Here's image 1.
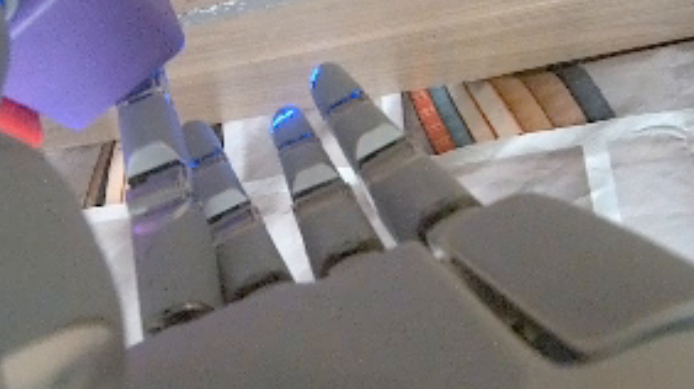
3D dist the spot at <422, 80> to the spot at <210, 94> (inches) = 8
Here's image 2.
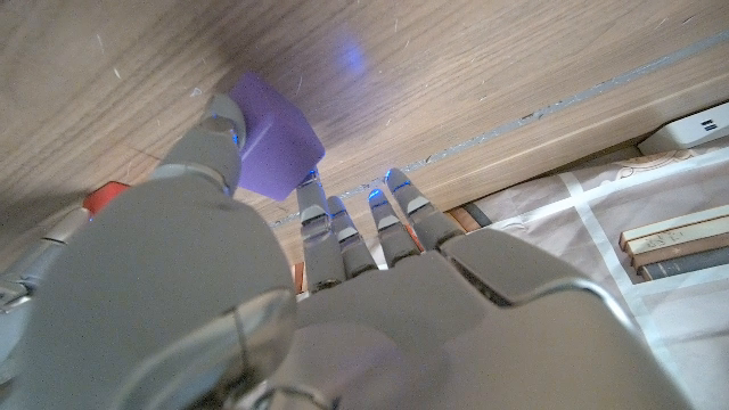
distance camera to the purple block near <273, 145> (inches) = 5
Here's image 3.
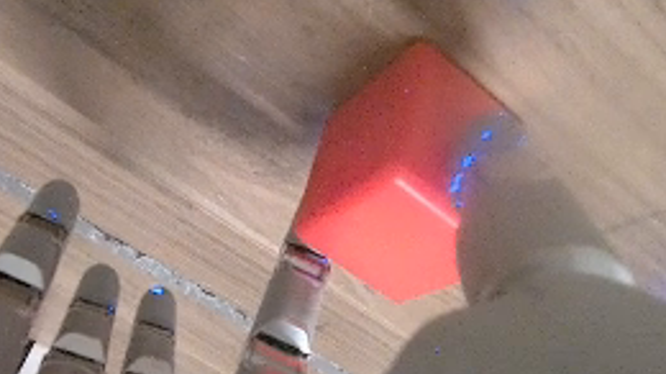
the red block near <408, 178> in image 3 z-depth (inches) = 5
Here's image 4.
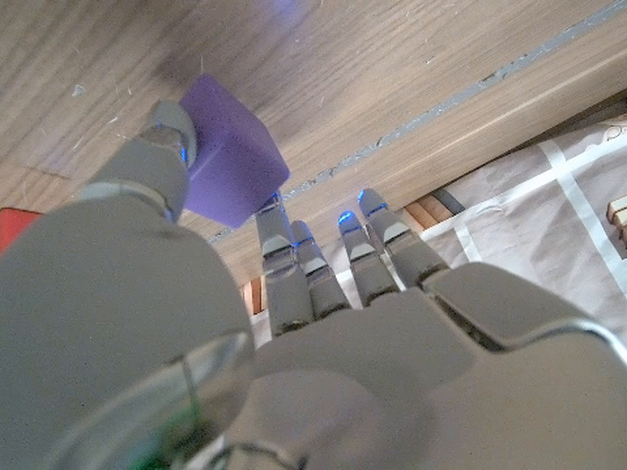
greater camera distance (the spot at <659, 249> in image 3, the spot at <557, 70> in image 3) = spot at <659, 249> in image 3
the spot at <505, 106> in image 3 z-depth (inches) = 7
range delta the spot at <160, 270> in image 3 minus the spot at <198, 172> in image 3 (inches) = 3
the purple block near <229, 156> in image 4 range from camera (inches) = 5
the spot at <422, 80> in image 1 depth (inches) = 21
